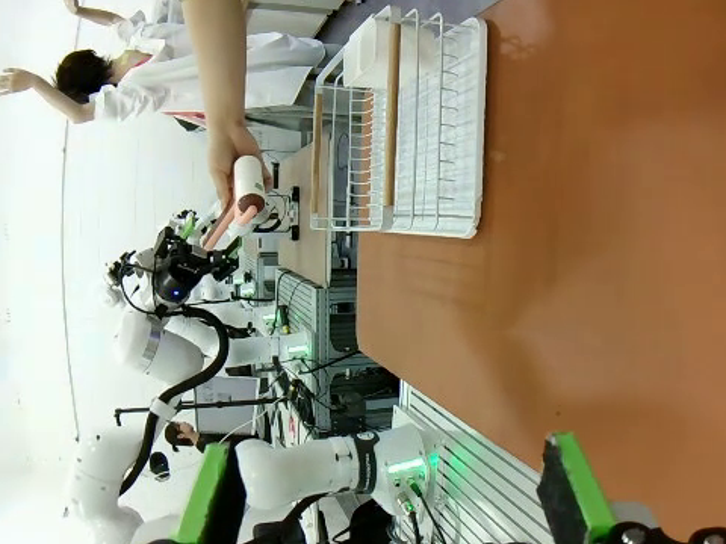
[INFO] depth at point x=640, y=26: 17.3 inches
[INFO] point x=153, y=185 ↔ point x=640, y=26 distance: 143.4 inches
[INFO] point x=283, y=429 distance from viewpoint: 103.3 inches
[INFO] farther of point x=153, y=185 and point x=670, y=37: Point x=153, y=185
[INFO] point x=701, y=396 distance to camera: 15.1 inches
